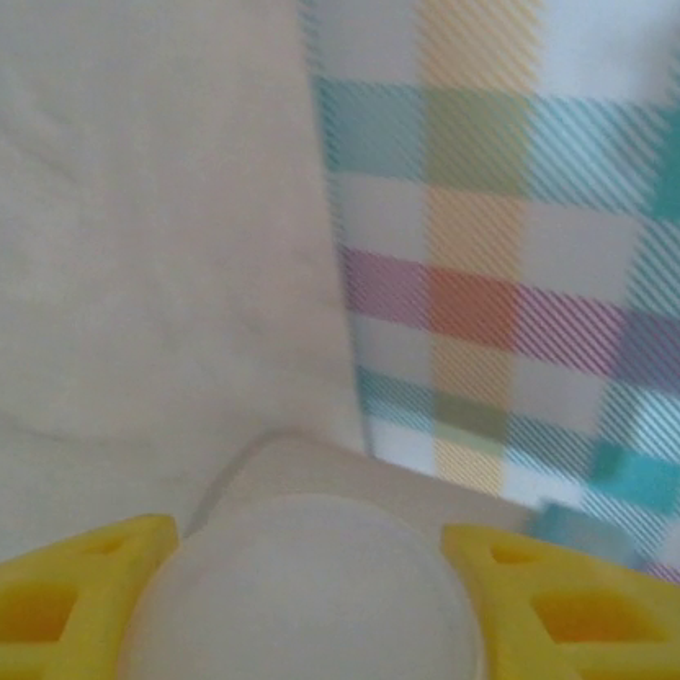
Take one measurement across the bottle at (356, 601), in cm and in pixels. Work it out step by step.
Real size ≈ 3.7 cm
Edge pixels: (173, 557), (479, 632)
Size in pixels = √((479 - 173)² + (632 - 557)²) = 315 px
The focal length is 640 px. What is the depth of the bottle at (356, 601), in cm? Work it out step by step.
Distance = focal length × real size / size in pixels = 640 × 3.7 / 315 = 7.5 cm
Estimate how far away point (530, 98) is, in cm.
46.2
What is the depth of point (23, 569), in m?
0.073
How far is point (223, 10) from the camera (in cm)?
40.4
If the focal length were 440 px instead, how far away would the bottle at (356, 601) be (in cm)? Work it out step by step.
Distance = focal length × real size / size in pixels = 440 × 3.7 / 315 = 5.2 cm
